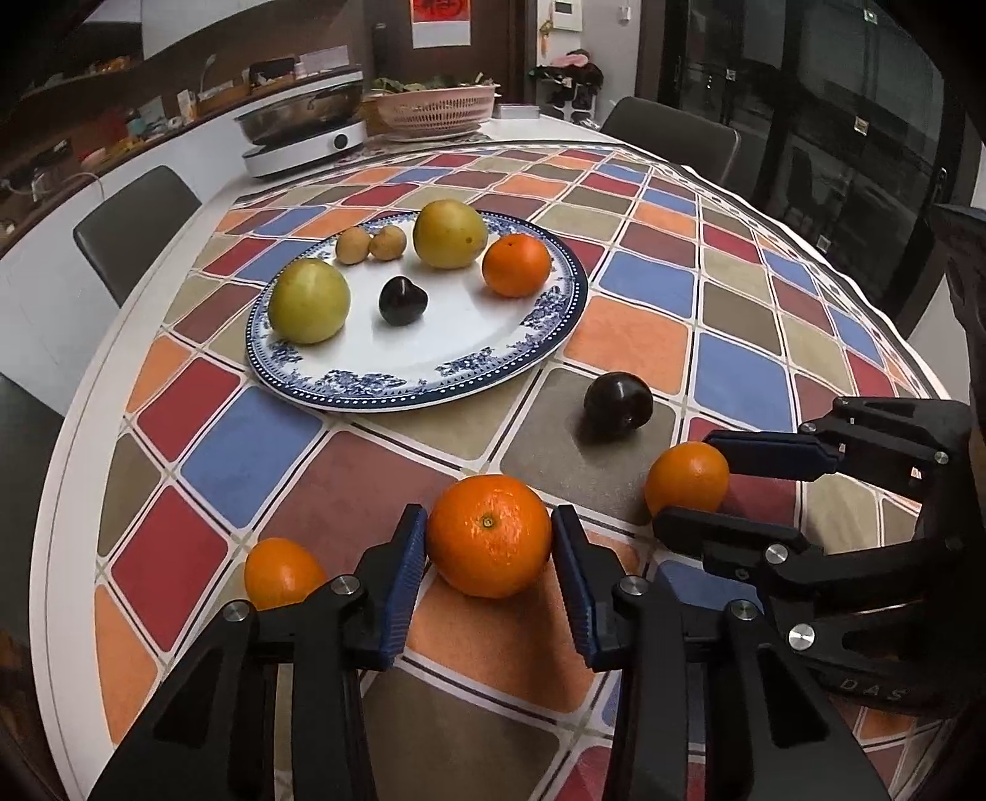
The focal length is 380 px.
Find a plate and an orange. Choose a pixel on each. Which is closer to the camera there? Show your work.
Plate: at (492, 378), depth ≈ 16.5 cm
Orange: at (488, 535), depth ≈ 10.2 cm
Compare the depths: 10.2 < 16.5
Answer: orange
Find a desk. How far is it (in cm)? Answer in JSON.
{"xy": [728, 370], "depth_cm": 19.0}
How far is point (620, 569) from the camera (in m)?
0.084
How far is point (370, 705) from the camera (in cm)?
9.8
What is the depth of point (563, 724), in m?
0.094
